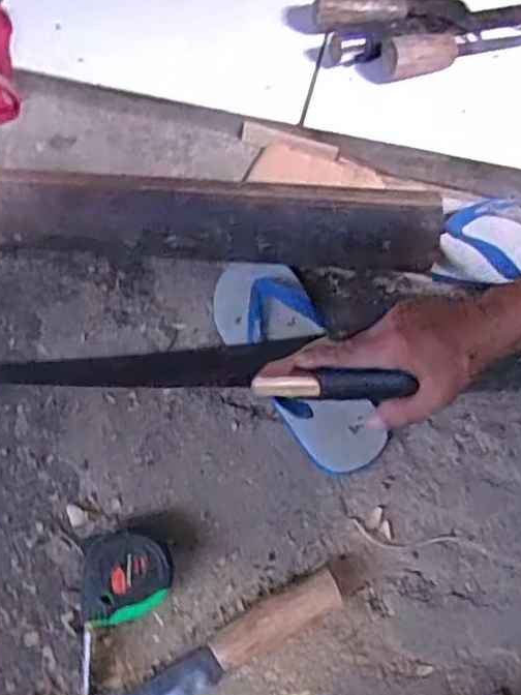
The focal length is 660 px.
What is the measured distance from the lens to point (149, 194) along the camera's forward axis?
667 mm

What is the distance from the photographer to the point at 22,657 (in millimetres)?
544

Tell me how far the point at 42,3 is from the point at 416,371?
647 millimetres

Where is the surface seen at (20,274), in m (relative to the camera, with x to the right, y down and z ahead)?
(-0.262, -0.077, 0.721)

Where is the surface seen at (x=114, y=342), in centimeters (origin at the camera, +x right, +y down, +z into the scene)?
(-15.4, -0.3, 69.2)

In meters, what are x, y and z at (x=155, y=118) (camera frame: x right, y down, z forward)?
(-0.123, -0.263, 0.797)

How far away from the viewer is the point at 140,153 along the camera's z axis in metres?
0.80

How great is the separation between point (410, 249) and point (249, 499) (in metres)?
0.29

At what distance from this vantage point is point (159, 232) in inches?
26.29

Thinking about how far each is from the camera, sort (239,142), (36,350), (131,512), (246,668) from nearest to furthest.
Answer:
(246,668)
(131,512)
(36,350)
(239,142)

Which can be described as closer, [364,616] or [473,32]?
[364,616]

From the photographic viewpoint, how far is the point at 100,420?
65.3 centimetres

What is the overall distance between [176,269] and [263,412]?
0.641 feet

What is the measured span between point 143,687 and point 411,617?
245 millimetres

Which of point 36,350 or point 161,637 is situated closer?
point 161,637

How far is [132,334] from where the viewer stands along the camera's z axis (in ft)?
2.29

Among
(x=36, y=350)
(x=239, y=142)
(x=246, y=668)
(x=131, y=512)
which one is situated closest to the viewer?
(x=246, y=668)

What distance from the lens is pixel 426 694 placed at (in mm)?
543

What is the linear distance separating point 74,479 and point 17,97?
1.501 feet

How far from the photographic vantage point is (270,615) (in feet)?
1.77

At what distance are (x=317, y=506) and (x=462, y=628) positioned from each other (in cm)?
16.7

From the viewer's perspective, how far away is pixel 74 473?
0.63 m

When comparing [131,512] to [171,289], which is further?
[171,289]
